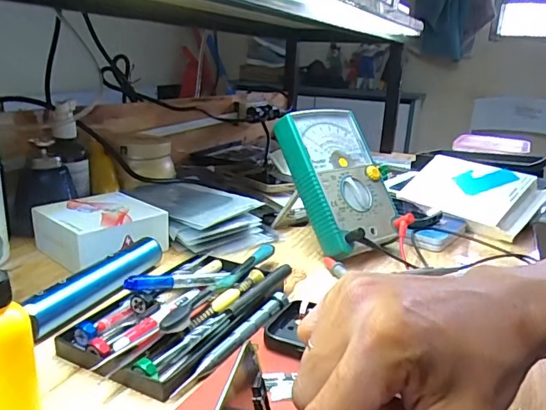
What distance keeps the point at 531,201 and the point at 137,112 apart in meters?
0.59

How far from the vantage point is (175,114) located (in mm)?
789

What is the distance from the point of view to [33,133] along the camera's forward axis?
1.714 feet

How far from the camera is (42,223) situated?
47.6 centimetres

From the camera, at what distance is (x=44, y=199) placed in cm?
54.9

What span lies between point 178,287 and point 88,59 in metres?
0.40

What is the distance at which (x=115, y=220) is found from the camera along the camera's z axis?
1.525 ft

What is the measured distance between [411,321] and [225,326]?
0.638ft

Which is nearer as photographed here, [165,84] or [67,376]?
[67,376]

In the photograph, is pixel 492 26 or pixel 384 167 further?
pixel 492 26

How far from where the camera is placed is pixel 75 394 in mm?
290

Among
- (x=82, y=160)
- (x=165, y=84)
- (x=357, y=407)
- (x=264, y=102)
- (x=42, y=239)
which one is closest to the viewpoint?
(x=357, y=407)

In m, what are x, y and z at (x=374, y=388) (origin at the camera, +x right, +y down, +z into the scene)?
(0.038, 0.069, 0.173)

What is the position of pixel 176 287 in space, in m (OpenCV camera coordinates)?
(-0.079, 0.067, 0.378)

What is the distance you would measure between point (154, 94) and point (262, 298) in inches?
91.73

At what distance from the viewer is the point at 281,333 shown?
1.159 ft

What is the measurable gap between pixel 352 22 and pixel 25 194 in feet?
1.79

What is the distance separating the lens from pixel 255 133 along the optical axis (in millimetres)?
1114

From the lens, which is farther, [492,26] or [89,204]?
[492,26]

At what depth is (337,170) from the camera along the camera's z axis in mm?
516

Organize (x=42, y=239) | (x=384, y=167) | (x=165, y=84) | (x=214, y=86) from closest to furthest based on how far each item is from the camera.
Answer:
(x=42, y=239)
(x=384, y=167)
(x=214, y=86)
(x=165, y=84)

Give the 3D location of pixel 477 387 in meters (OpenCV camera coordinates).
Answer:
(0.080, 0.071, 0.181)

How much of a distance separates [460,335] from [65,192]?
49.0cm
